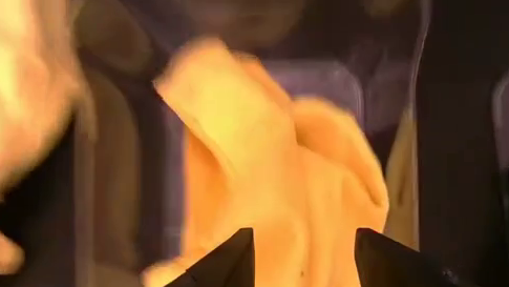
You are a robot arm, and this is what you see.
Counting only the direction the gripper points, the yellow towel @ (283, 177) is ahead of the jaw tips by 7.6 centimetres.
